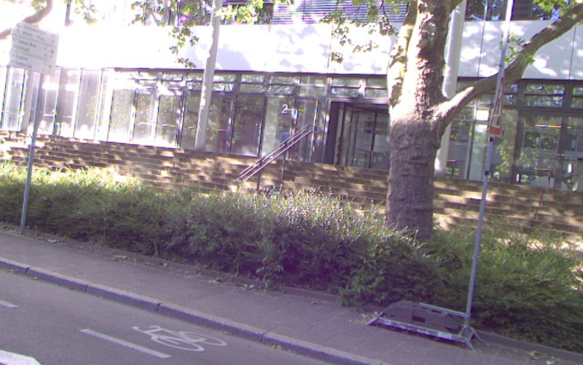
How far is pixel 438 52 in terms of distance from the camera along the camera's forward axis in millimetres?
8896

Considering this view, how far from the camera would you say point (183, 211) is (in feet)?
31.3

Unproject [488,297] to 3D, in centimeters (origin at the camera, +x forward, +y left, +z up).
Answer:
(788, -229, -130)

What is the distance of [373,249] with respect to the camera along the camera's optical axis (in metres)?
8.47

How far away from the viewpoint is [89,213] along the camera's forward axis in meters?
10.6

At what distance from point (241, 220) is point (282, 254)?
3.34 ft

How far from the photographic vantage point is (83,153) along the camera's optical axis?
68.3 ft

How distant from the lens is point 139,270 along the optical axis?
914cm

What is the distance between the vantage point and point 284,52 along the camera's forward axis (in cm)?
2348

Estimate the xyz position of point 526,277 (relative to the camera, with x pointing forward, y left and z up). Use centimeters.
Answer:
(802, -276, -109)

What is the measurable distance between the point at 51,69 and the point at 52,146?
11.7m

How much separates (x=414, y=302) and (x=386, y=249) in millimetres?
734

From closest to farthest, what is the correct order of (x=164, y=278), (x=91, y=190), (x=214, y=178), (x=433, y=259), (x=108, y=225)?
(x=433, y=259) → (x=164, y=278) → (x=108, y=225) → (x=91, y=190) → (x=214, y=178)

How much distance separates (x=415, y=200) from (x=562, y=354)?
2.49 m

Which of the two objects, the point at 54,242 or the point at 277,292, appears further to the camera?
the point at 54,242

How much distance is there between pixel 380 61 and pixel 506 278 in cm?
1478

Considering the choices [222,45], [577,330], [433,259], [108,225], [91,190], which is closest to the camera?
[577,330]

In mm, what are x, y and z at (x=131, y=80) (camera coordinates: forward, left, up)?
(27729, 7119, 4380)

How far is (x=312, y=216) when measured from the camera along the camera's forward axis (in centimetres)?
913

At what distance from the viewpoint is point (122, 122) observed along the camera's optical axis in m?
27.7

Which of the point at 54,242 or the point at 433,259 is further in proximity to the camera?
the point at 54,242

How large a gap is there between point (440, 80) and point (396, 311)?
322 cm
